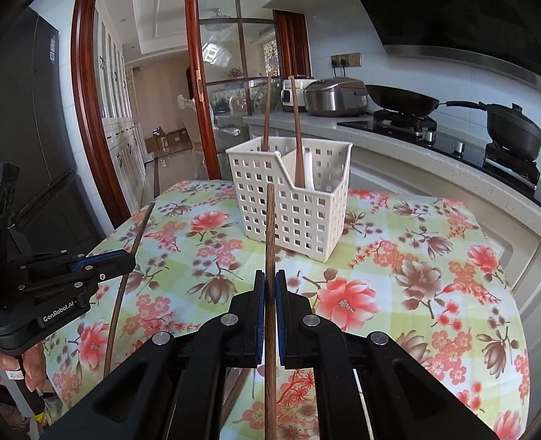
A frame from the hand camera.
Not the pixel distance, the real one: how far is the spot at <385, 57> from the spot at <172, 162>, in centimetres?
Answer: About 388.1 centimetres apart.
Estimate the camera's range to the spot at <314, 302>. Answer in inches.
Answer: Close to 9.4 inches.
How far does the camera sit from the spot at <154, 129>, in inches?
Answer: Around 187.9 inches.
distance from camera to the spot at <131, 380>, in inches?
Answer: The spot at <131, 380> sits about 1.7 inches away.
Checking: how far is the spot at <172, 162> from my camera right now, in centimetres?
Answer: Maybe 377.1 centimetres.
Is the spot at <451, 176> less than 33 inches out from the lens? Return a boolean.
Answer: true
